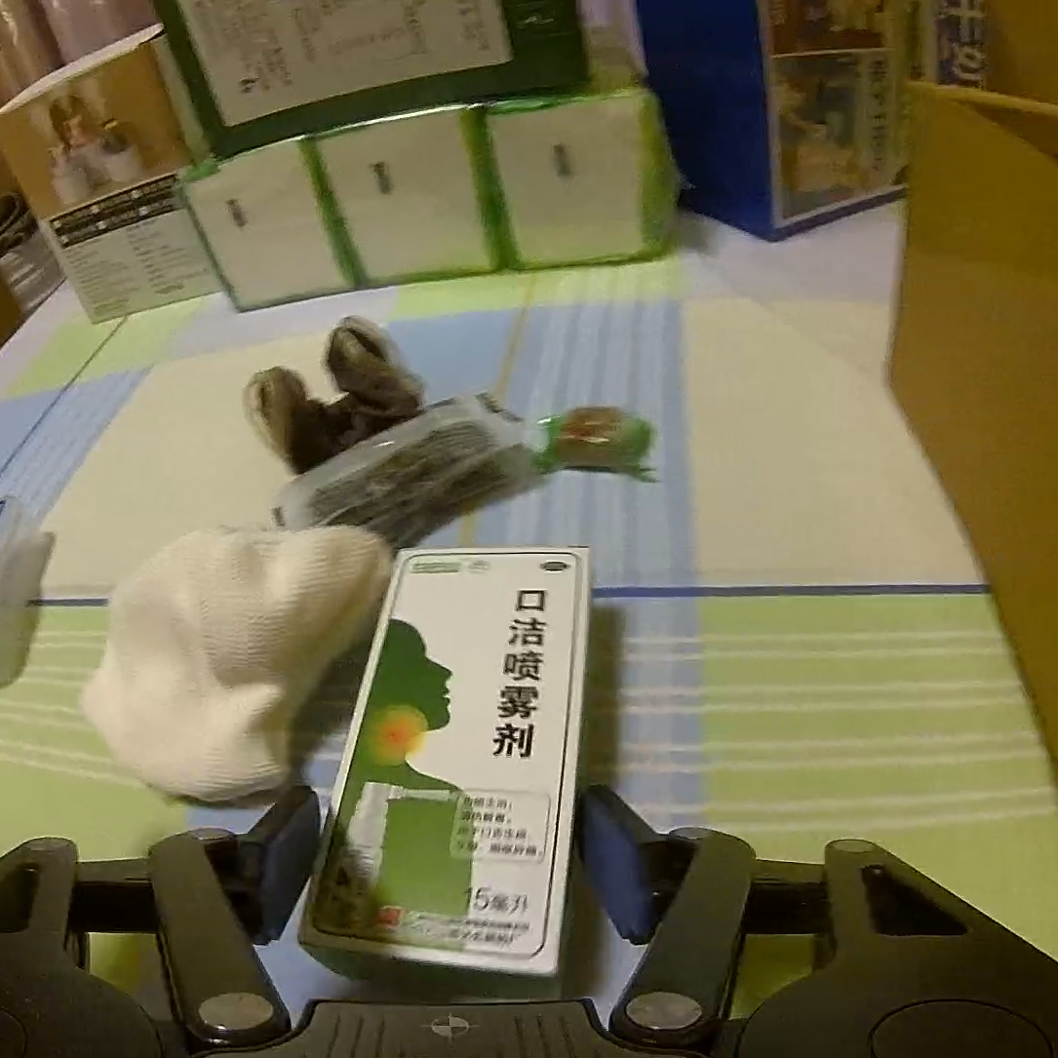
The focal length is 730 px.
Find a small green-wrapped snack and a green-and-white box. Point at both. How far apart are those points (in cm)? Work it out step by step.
Small green-wrapped snack: at (599, 437), depth: about 24.2 cm
Green-and-white box: at (452, 798), depth: about 13.5 cm
Offset across the image: about 11.0 cm
Depth offset = 24.2 - 13.5 = 10.7 cm
Straight-line distance = sqrt(offset across the image^2 + depth offset^2) = sqrt(11.0^2 + 10.7^2) = 15.3 cm
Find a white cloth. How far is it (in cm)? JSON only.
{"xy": [231, 626], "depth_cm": 18.7}
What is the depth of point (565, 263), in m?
0.344
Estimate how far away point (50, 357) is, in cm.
44.0
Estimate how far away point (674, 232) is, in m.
0.352
